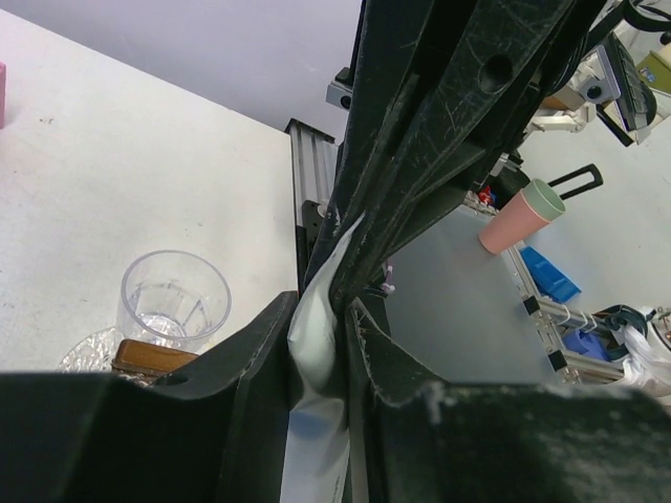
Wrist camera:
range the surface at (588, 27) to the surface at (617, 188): 104 in
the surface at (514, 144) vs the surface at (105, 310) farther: The surface at (105, 310)
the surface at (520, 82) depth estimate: 5 in
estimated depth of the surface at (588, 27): 5 in
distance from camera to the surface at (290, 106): 28 in
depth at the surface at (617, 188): 89 in
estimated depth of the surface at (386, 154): 5 in
